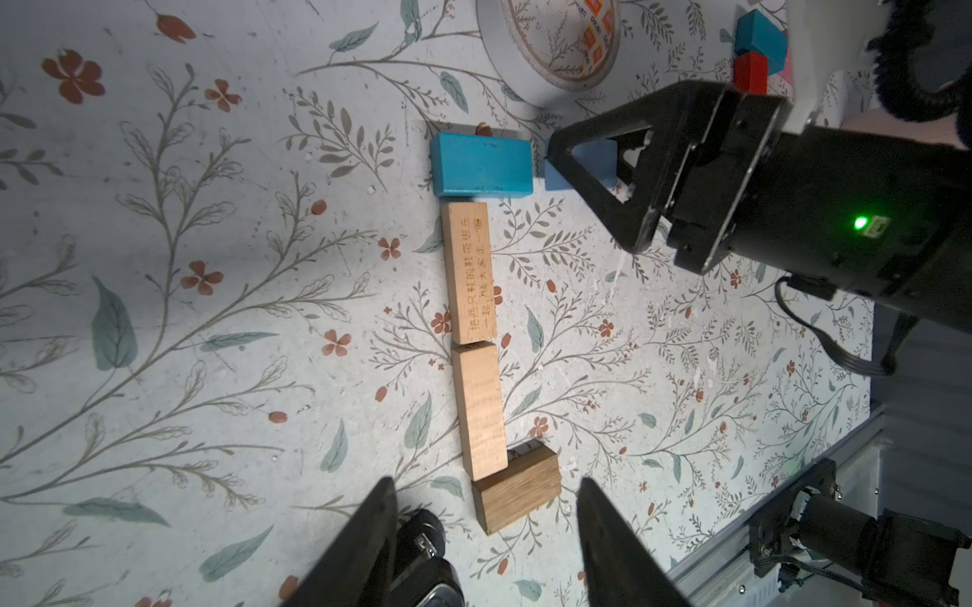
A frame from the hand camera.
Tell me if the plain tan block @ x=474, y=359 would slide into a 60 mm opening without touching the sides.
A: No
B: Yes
B
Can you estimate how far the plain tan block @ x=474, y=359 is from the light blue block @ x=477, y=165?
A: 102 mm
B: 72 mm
A
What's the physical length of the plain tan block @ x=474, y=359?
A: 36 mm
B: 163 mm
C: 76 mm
C
